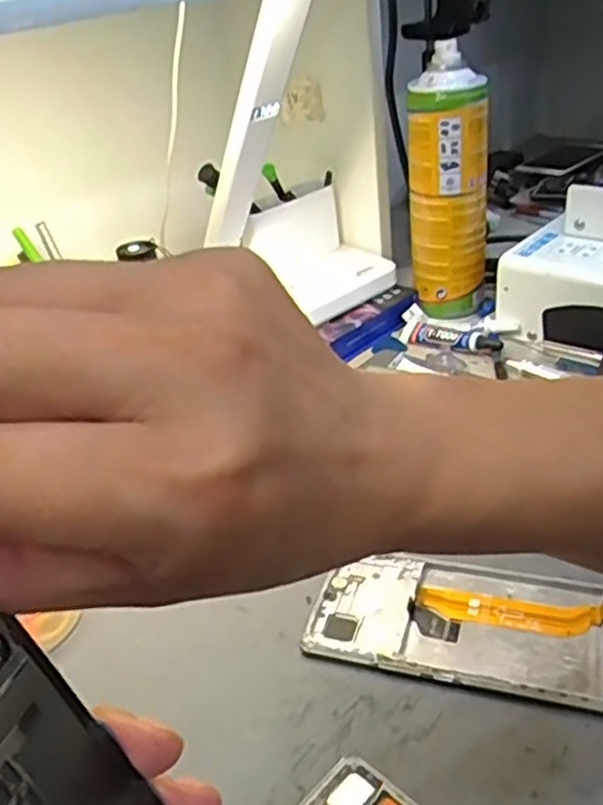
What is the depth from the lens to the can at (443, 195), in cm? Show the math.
Edges: (448, 38), (448, 318)
Real size across the line of sight ≈ 23.8 cm
Size in the image = 318 - 38 = 280 px
Focal length ≈ 720 px
Distance from the camera = focal length * real size / size in the image = 720 * 23.8 / 280 = 61.2 cm
